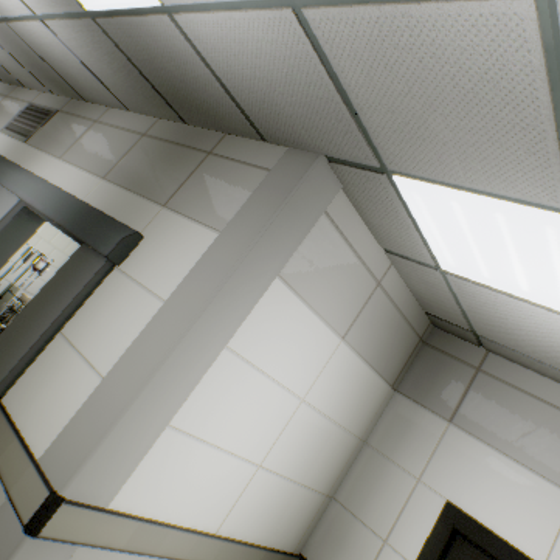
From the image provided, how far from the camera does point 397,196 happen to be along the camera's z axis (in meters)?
2.73

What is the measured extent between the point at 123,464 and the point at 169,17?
231 cm

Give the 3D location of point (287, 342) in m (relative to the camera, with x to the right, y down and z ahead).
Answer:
(0.07, 0.38, 3.25)

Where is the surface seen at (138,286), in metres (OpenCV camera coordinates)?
(-0.82, 0.02, 3.14)

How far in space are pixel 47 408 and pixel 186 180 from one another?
63.3 inches

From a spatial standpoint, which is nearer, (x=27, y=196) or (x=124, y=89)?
(x=124, y=89)

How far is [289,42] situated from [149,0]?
96cm

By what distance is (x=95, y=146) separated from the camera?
4.65 metres

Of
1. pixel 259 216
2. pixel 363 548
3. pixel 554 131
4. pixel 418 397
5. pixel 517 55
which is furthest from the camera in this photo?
pixel 418 397

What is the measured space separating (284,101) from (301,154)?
0.43 m

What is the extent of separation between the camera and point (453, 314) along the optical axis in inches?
151

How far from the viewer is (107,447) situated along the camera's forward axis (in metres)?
2.61

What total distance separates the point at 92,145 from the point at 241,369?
2826 mm

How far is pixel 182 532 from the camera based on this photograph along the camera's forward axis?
313cm

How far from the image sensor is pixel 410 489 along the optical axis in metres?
3.93

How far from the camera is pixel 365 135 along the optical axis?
7.83ft

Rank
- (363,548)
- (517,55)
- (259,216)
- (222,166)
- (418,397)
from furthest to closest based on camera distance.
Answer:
(418,397) > (363,548) > (222,166) > (259,216) > (517,55)

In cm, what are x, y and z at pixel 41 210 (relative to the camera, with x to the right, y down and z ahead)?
(-183, -57, 414)

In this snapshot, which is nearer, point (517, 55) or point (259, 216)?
point (517, 55)

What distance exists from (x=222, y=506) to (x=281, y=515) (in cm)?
67

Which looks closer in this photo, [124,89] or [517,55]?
[517,55]

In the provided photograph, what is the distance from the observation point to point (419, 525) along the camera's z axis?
3767 mm

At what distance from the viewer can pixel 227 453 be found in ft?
10.6
